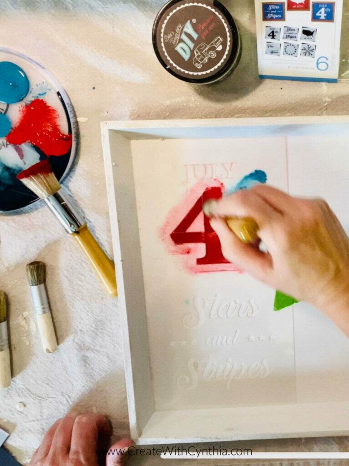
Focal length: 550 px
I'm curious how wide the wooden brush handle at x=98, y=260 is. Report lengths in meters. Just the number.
0.017
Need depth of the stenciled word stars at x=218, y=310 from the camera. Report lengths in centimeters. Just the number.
51.9
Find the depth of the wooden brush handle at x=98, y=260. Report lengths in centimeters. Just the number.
51.9
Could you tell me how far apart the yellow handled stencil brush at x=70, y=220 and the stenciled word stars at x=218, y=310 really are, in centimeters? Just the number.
16.1
